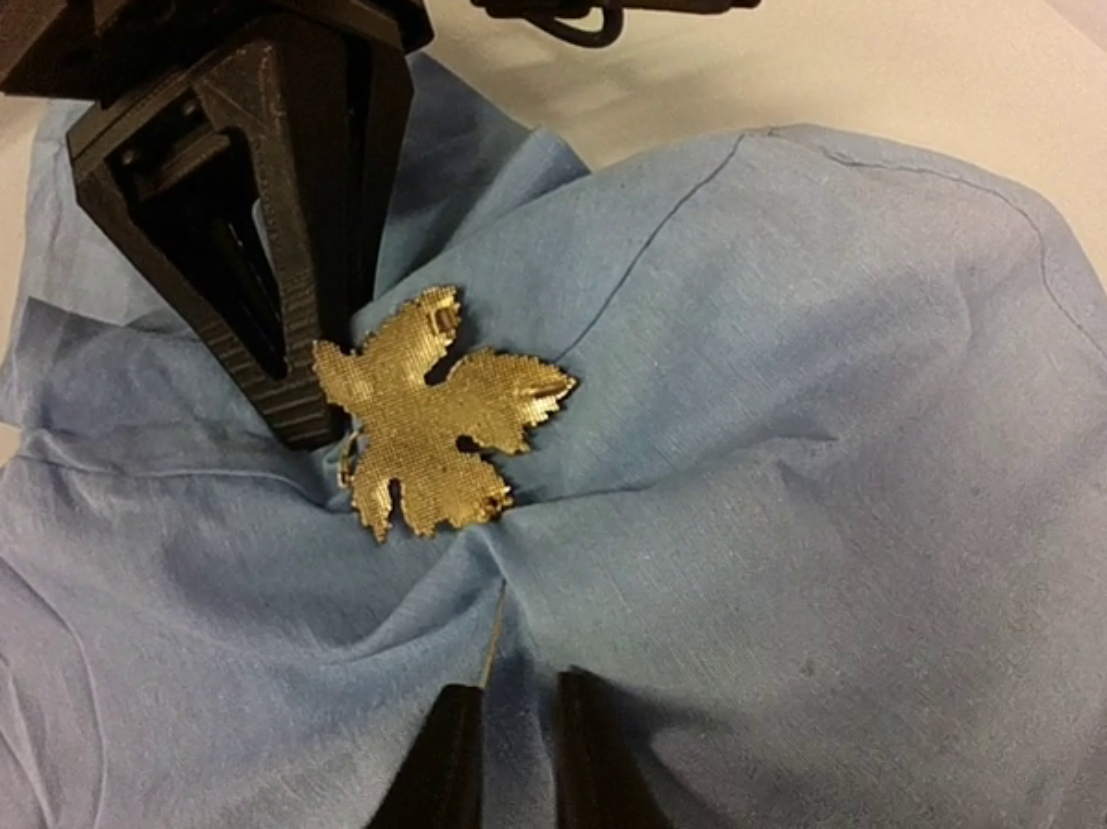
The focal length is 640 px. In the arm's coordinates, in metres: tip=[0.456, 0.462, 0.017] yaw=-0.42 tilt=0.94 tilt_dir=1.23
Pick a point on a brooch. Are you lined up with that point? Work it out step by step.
Brooch: pixel (428, 413)
Where the gripper would land if lowered straight down: (518, 708)
Gap right in the picture: about -0.014 m
Gap up in the picture: about 0.054 m
Picture right, in the arm's axes = (cos(yaw), sin(yaw)) = (cos(-0.42), sin(-0.42)) = (0.913, -0.408)
Picture up, in the arm's axes = (-sin(yaw), cos(yaw)) = (0.408, 0.913)
Move = gap right * picture right + gap up * picture up = -0.014 * (0.913, -0.408) + 0.054 * (0.408, 0.913) = (0.009, 0.055) m
Target = tip + move = (0.456, 0.462) + (0.009, 0.055) = (0.465, 0.517) m
Length of the move = sqrt(0.009^2 + 0.055^2) = 0.056 m
Lined up (within 0.02 m)? 0.056 >= 0.02, so no
